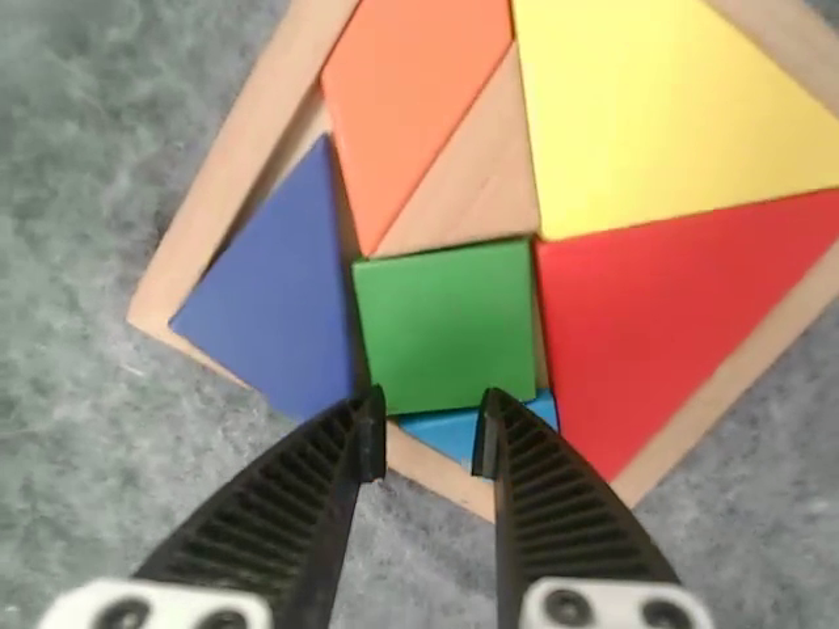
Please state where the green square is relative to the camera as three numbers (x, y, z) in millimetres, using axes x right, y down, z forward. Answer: [7, 2, 124]
